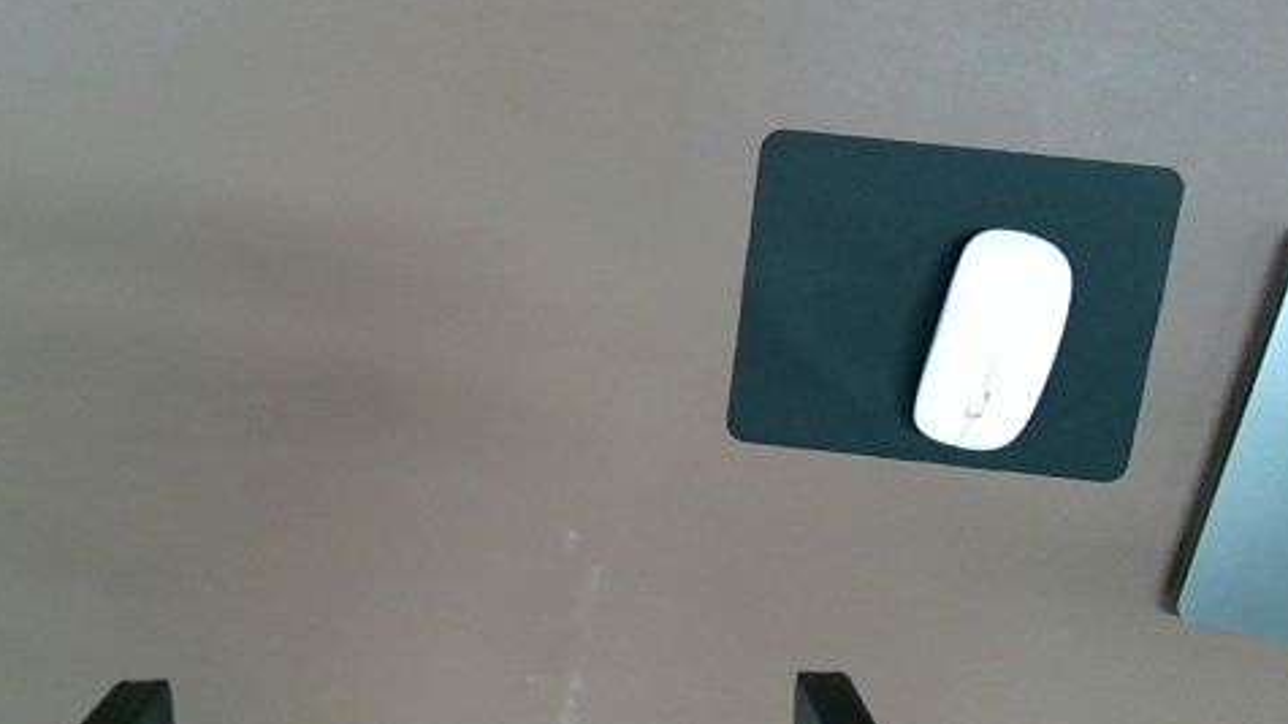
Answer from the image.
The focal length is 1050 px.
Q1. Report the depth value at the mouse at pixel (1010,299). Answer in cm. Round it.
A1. approximately 51 centimeters

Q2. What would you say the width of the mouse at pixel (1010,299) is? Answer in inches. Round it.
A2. approximately 2 inches

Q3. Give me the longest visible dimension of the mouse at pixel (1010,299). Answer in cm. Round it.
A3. approximately 11 centimeters

